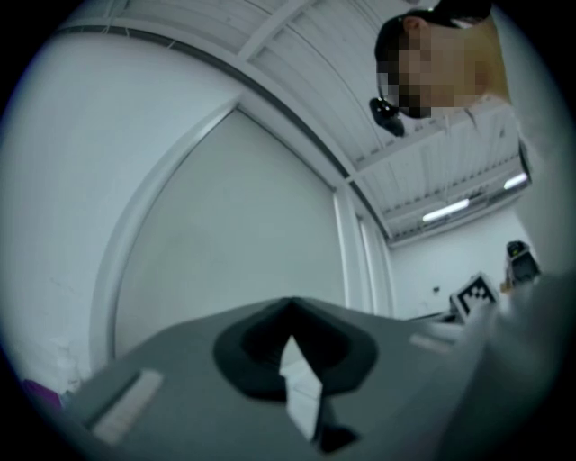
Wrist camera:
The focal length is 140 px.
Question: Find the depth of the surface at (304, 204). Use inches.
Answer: 44.5 inches.

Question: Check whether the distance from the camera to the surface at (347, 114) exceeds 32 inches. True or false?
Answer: true

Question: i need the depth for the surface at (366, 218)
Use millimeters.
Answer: Somewhere near 2312 millimeters.

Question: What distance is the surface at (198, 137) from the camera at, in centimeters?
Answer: Close to 57.8 centimeters.

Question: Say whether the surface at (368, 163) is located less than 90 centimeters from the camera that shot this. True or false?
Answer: false

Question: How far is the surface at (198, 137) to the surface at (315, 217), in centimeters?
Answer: My estimate is 103.9 centimeters.

